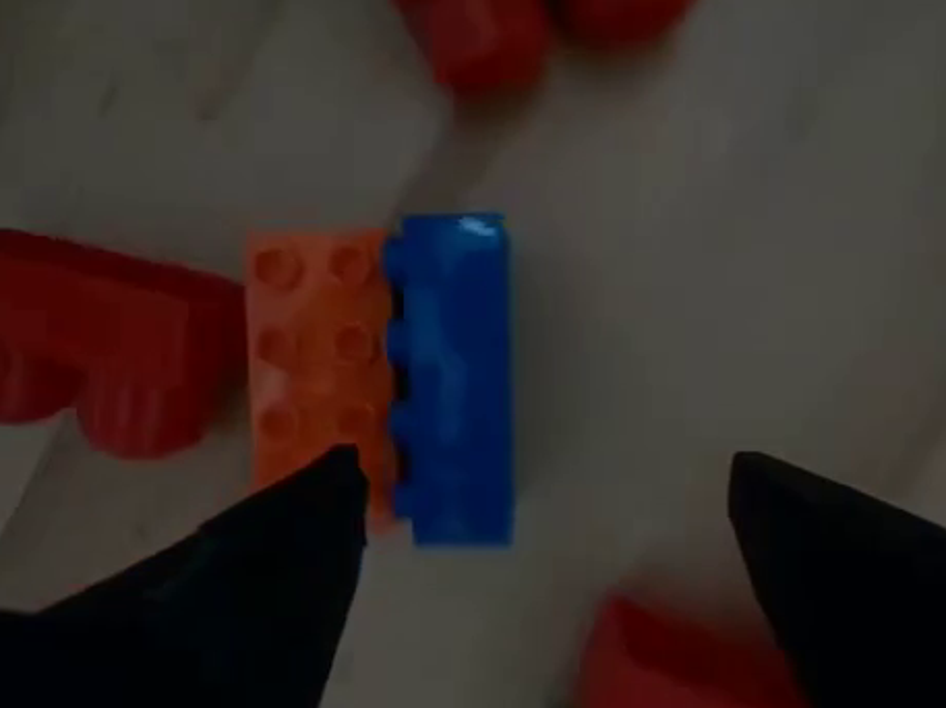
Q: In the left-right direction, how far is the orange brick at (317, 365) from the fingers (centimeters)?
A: Roughly 4.4 cm to the left for the orange brick at (317, 365).
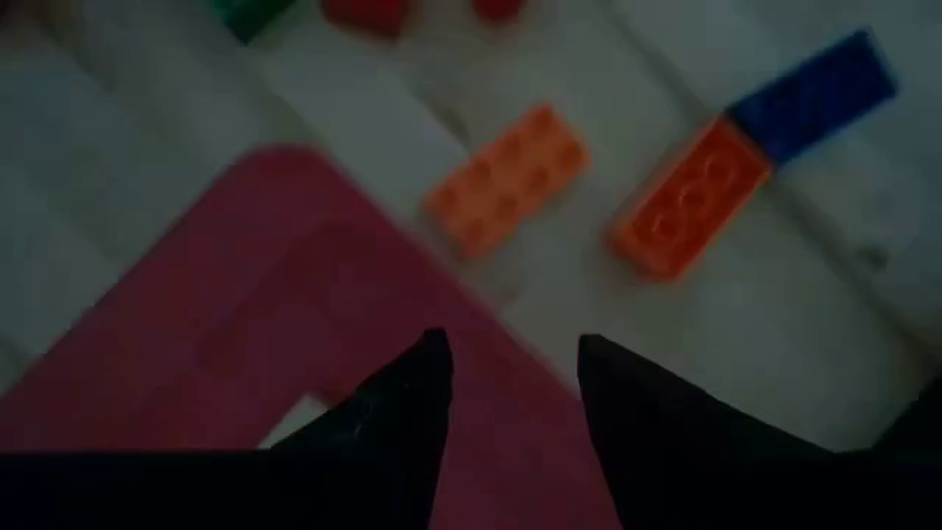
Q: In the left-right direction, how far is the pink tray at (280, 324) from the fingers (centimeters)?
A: Roughly 9.1 cm to the left for the pink tray at (280, 324).
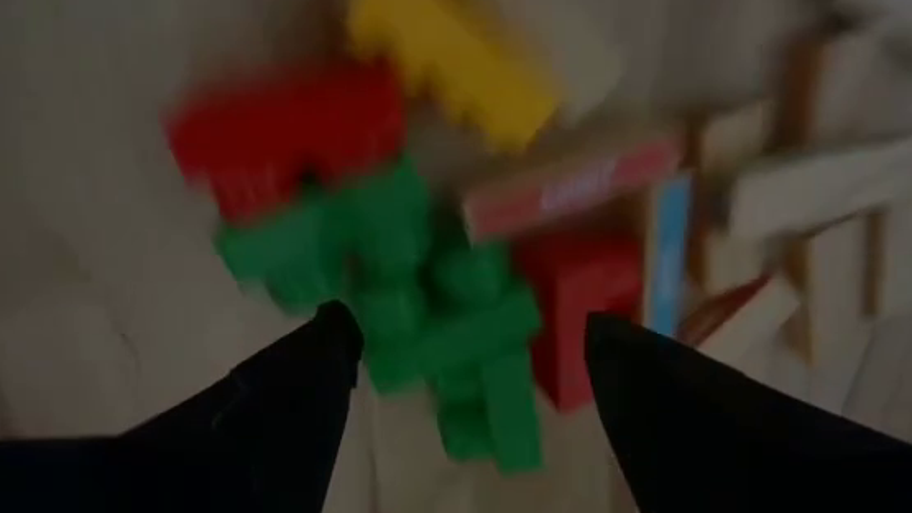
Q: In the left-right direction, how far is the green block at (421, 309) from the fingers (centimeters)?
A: Roughly 1.2 cm to the left for the green block at (421, 309).
